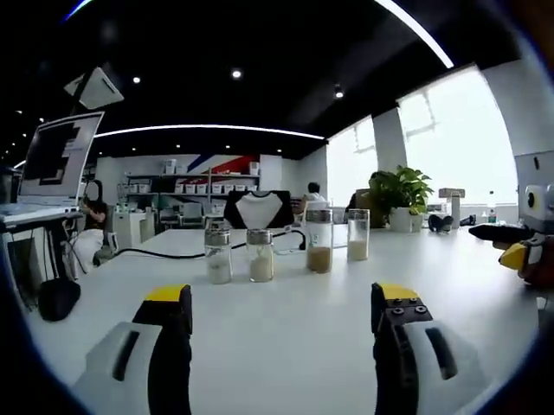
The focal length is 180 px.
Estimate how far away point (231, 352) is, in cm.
11.4
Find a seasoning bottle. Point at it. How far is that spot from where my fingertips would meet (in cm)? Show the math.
Where the fingertips would meet: pixel (279, 276), depth ≈ 12.4 cm
Seasoning bottle: pixel (258, 238), depth ≈ 28.7 cm
Forward = object depth - fingertip depth = 28.7 - 12.4 = 16.3 cm
Right of the fingertips ≈ -3.7 cm
Down from the fingertips ≈ 0.0 cm
Total distance = √(forward² + right² + down²) = √(16.3² + (-3.7)² + 0.0²) = 16.7 cm
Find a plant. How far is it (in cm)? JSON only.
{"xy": [401, 189], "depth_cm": 81.7}
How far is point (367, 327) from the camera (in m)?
0.144
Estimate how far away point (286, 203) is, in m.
1.218
